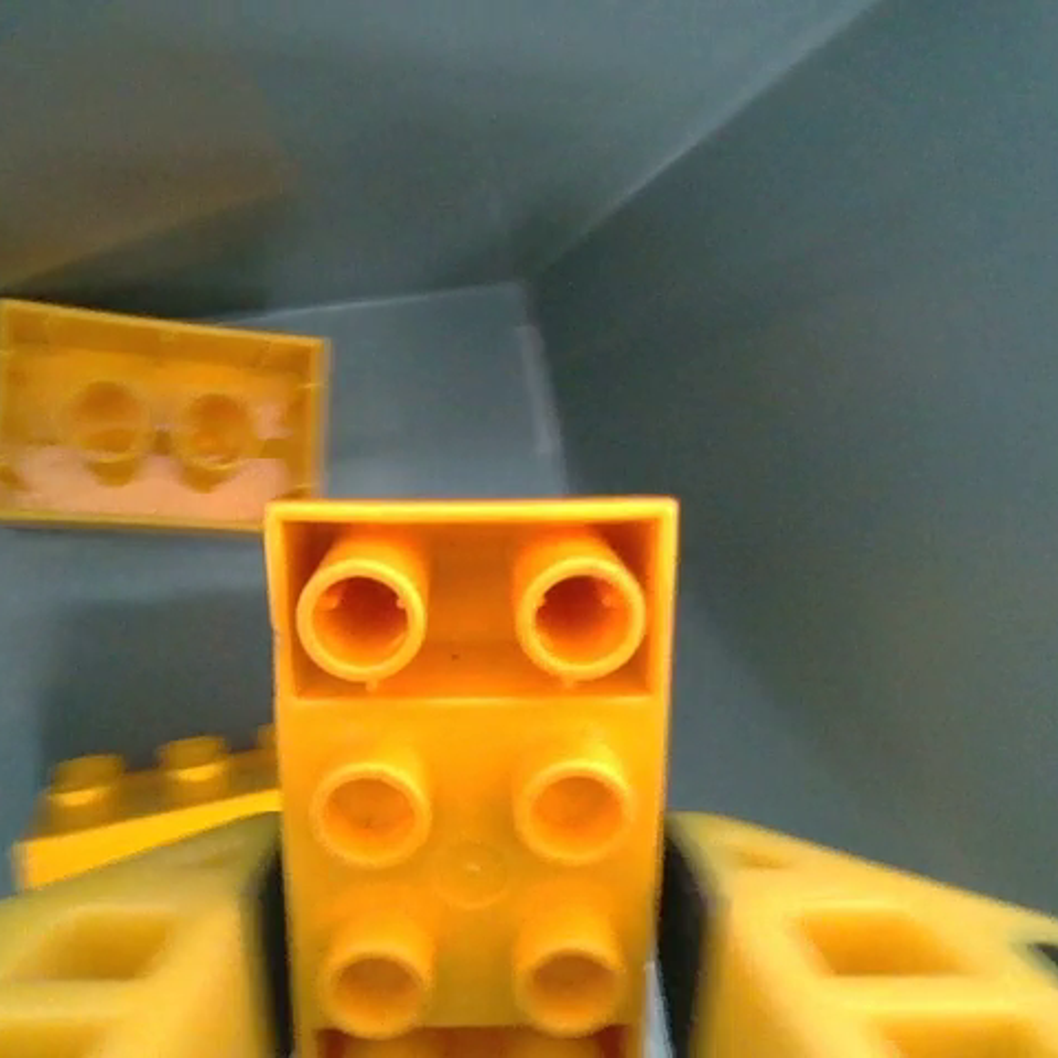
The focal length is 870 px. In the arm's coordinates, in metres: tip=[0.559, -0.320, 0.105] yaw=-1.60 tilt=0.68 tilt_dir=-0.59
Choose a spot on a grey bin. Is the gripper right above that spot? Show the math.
Grey bin: at (840, 441)
Spot straight below the gripper: (481, 859)
Offset right in the image: about 0.047 m
Offset up in the image: about 0.047 m
Image right, in the arm's axes = (cos(yaw), sin(yaw)) = (cos(-1.60), sin(-1.60)) = (-0.029, -1.000)
Image up, in the arm's axes = (-sin(yaw), cos(yaw)) = (1.000, -0.029)
Move = offset right * image right + offset up * image up = 0.047 * (-0.029, -1.000) + 0.047 * (1.000, -0.029) = (0.046, -0.048) m
New position = tip + move = (0.559, -0.320) + (0.046, -0.048) = (0.605, -0.368) m
Distance to move = sqrt(0.046^2 + (-0.048)^2) = 0.066 m
Lined up (within 0.02 m)? 0.066 >= 0.02, so no
